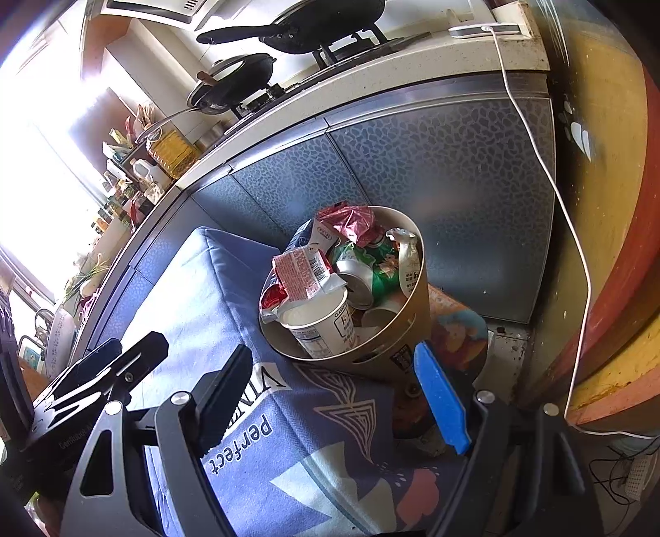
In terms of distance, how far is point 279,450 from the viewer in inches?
5.96

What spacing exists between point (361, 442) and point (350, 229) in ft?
0.723

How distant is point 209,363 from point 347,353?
0.145m

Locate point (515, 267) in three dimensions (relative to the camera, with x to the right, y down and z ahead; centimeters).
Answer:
(35.8, -2.3, 40.0)

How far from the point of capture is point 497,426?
2.19 inches

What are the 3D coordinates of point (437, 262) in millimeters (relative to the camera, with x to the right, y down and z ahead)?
(229, -36, 519)

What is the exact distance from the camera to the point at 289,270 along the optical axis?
24.4 cm

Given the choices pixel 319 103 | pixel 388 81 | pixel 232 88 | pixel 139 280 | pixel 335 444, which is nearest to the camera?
pixel 335 444

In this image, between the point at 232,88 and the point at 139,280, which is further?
the point at 139,280

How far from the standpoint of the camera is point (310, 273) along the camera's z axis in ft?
0.811

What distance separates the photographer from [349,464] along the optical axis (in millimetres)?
151

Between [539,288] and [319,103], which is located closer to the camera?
[319,103]

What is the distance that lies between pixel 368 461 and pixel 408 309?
145 millimetres

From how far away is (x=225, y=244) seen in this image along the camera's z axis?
0.515 metres

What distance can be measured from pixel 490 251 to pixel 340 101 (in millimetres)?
365

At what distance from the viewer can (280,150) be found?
451 millimetres

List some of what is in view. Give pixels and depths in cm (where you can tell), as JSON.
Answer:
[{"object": "white paper cup", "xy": [325, 326], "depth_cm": 20.2}, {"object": "crumpled red foil", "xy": [351, 218], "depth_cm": 28.1}, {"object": "green can", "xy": [381, 269], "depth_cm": 25.0}, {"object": "white cable", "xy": [549, 177]}, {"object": "red-white wrapper", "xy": [303, 269], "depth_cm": 24.8}, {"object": "blue printed cloth", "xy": [231, 298], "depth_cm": 28.4}]

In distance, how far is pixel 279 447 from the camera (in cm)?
15.2
